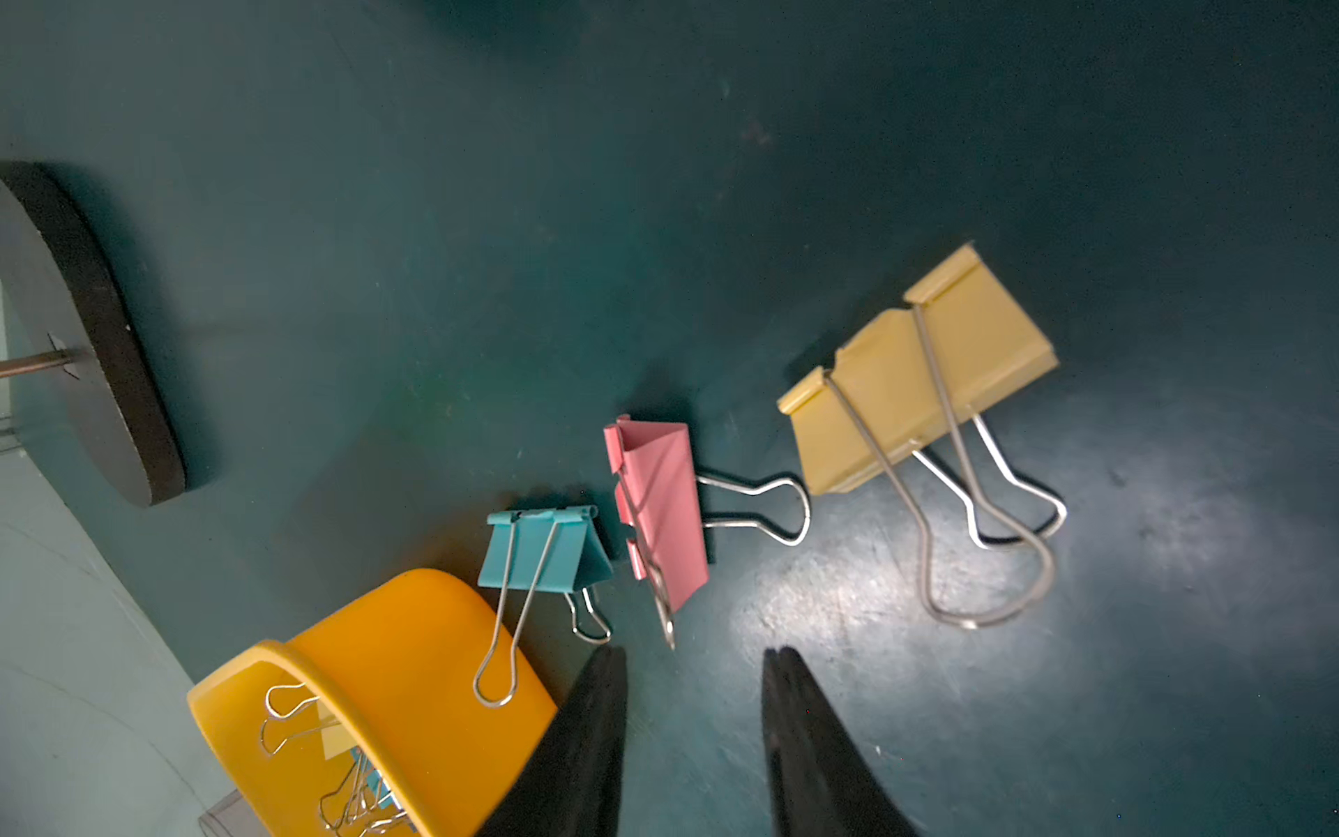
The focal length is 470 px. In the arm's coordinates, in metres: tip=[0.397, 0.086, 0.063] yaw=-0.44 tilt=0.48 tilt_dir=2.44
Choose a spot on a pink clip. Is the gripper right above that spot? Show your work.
Pink clip: at (666, 508)
Spot straight below the gripper: (686, 676)
Offset right in the image: about -0.026 m
Offset up in the image: about 0.009 m
Image right, in the arm's axes = (cos(yaw), sin(yaw)) = (cos(-0.44), sin(-0.44)) = (0.905, -0.426)
Image up, in the arm's axes = (-sin(yaw), cos(yaw)) = (0.426, 0.905)
Move = offset right * image right + offset up * image up = -0.026 * (0.905, -0.426) + 0.009 * (0.426, 0.905) = (-0.020, 0.019) m
Target = tip + move = (0.397, 0.086) + (-0.020, 0.019) = (0.377, 0.105) m
Length of the move = sqrt((-0.020)^2 + 0.019^2) = 0.028 m
Lined up (within 0.02 m)? 0.028 >= 0.02, so no
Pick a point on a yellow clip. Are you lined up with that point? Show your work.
Yellow clip: at (912, 370)
Spot straight below the gripper: (686, 676)
Offset right in the image: about 0.031 m
Offset up in the image: about 0.054 m
Image right, in the arm's axes = (cos(yaw), sin(yaw)) = (cos(-0.44), sin(-0.44)) = (0.905, -0.426)
Image up, in the arm's axes = (-sin(yaw), cos(yaw)) = (0.426, 0.905)
Move = offset right * image right + offset up * image up = 0.031 * (0.905, -0.426) + 0.054 * (0.426, 0.905) = (0.051, 0.036) m
Target = tip + move = (0.397, 0.086) + (0.051, 0.036) = (0.448, 0.122) m
Length of the move = sqrt(0.051^2 + 0.036^2) = 0.062 m
Lined up (within 0.02 m)? 0.062 >= 0.02, so no
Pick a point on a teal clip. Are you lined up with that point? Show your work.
Teal clip: at (543, 547)
Spot straight below the gripper: (686, 676)
Offset right in the image: about -0.077 m
Offset up in the image: about -0.021 m, after correcting for the viewing angle (in raw pixels, the point is above the landing spot)
Image right, in the arm's axes = (cos(yaw), sin(yaw)) = (cos(-0.44), sin(-0.44)) = (0.905, -0.426)
Image up, in the arm's axes = (-sin(yaw), cos(yaw)) = (0.426, 0.905)
Move = offset right * image right + offset up * image up = -0.077 * (0.905, -0.426) + (-0.021) * (0.426, 0.905) = (-0.079, 0.014) m
Target = tip + move = (0.397, 0.086) + (-0.079, 0.014) = (0.318, 0.100) m
Length of the move = sqrt((-0.079)^2 + 0.014^2) = 0.080 m
Lined up (within 0.02 m)? 0.080 >= 0.02, so no
